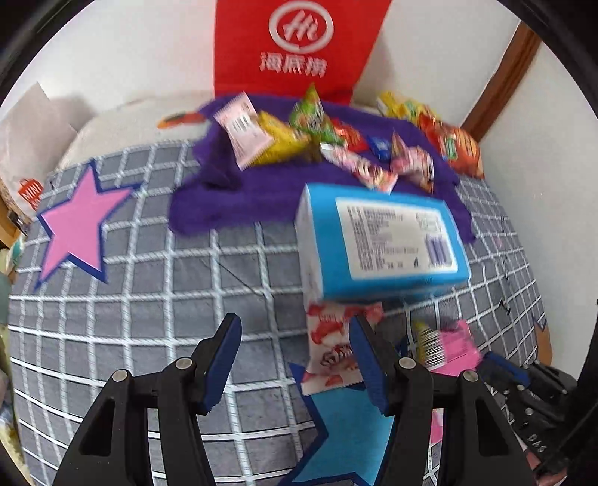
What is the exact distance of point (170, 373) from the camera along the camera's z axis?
64 mm

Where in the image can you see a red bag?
(295,45)

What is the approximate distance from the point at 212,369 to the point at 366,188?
25.1 centimetres

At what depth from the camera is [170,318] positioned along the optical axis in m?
0.161

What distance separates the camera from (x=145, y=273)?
0.172 metres

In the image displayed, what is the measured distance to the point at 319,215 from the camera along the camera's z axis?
0.525ft

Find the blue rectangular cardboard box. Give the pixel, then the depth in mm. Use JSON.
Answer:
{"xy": [381, 243], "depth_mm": 160}

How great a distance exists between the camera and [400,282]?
15.3cm

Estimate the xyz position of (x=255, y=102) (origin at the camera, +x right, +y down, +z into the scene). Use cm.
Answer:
(-5.7, -22.5, 26.8)

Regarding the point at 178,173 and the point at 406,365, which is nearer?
the point at 406,365

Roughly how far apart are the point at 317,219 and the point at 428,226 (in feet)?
0.346

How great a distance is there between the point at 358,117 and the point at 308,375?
359 mm

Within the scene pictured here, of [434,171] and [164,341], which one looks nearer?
[164,341]

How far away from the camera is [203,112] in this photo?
0.250 m

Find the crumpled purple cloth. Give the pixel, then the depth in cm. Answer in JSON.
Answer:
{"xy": [224, 194], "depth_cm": 17.9}

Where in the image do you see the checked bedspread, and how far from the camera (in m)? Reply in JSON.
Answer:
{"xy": [149, 318], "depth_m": 0.157}

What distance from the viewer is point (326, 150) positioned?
0.859 ft

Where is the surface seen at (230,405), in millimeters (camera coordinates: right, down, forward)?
(-48, 108, 141)

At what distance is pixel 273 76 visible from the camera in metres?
0.256

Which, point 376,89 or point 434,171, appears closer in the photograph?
point 434,171

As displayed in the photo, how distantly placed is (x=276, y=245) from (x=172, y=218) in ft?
0.327
